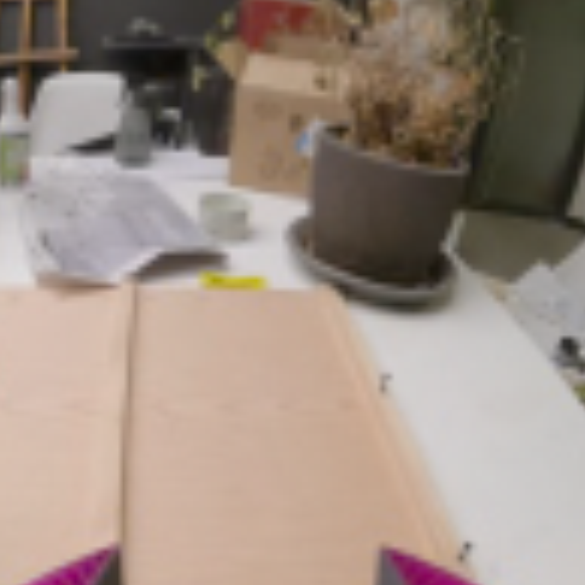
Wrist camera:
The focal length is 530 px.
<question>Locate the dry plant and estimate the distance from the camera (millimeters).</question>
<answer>(413, 63), 710 millimetres</answer>
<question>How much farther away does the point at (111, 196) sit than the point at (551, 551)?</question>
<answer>503 millimetres</answer>
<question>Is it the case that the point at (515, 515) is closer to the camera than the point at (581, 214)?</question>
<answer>yep</answer>
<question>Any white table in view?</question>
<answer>yep</answer>
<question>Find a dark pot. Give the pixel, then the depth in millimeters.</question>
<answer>(382, 220), 695 millimetres</answer>
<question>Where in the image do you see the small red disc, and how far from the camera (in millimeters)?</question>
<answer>I can't answer that: there isn't a small red disc in the photo.</answer>
